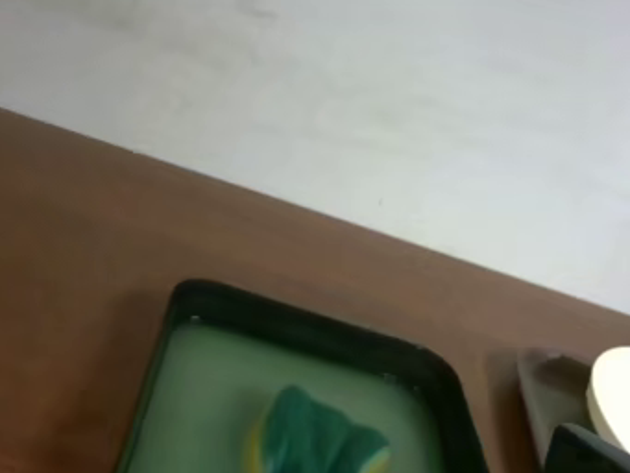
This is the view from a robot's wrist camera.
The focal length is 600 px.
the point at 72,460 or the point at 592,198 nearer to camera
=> The point at 72,460.
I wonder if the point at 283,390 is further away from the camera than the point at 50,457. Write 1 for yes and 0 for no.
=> 1
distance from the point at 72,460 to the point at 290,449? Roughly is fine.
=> 106 mm.
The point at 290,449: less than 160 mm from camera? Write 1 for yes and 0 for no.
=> 0
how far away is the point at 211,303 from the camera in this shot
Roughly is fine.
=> 382 mm.
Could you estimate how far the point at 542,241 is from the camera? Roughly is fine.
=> 669 mm.
